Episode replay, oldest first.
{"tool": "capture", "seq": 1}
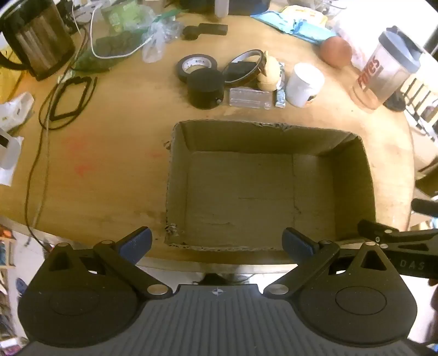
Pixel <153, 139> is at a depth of 290 mm.
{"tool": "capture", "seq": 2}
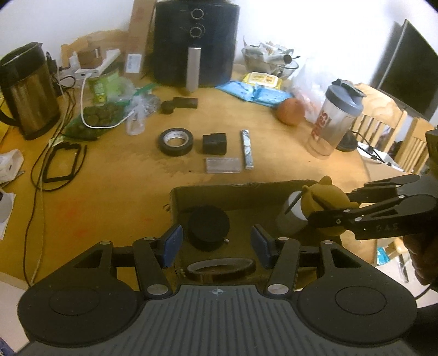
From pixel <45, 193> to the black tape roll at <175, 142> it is 314 mm.
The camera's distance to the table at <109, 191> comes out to 340 mm.
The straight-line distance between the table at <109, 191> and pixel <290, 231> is 326 mm.
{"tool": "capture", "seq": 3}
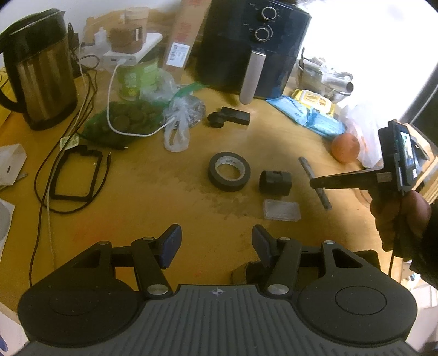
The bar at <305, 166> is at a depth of 402 mm.
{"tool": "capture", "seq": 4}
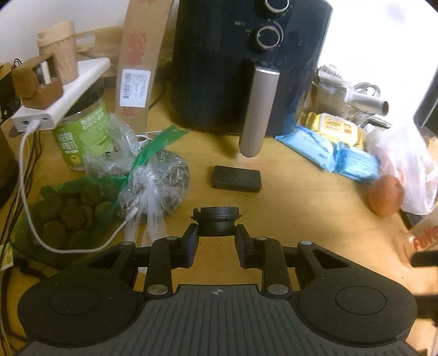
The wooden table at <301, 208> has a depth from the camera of 285 mm.
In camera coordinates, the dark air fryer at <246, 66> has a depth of 249 mm.
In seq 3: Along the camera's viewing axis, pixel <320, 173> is 417 mm out.
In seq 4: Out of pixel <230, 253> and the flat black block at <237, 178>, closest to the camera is pixel <230, 253>.
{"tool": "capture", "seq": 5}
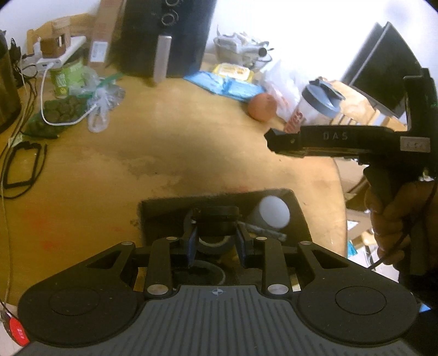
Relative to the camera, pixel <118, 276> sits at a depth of 64 mm.
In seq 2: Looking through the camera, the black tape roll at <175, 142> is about 435 mm away.
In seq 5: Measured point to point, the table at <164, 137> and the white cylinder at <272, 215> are 265 mm apart.
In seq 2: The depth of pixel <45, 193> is 310 mm.
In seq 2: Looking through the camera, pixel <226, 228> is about 279 mm away.
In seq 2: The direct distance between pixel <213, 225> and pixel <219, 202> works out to 48 mm.
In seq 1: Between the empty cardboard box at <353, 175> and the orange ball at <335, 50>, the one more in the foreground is the empty cardboard box.
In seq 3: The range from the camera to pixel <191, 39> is 369 mm.
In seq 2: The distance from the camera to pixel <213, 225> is 280 mm.
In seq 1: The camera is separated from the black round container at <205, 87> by 271 mm.
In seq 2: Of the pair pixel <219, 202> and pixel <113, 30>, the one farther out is pixel <113, 30>.
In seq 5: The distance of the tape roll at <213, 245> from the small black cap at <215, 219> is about 115 mm.
